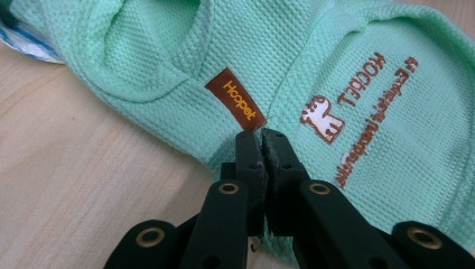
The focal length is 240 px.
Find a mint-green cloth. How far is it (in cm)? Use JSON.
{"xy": [303, 48], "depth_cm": 10.9}
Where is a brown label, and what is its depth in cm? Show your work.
Location: (224, 86)
Edges: (216, 76), (257, 127)
Size in the image = √((257 - 216)² + (127 - 76)²) = 65 px
True size ≈ 2.7 cm
Depth = focal length · true size / size in the image = 240 · 2.7 / 65 = 10.0 cm
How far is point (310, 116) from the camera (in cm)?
10.7
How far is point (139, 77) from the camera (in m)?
0.10
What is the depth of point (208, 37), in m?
0.10
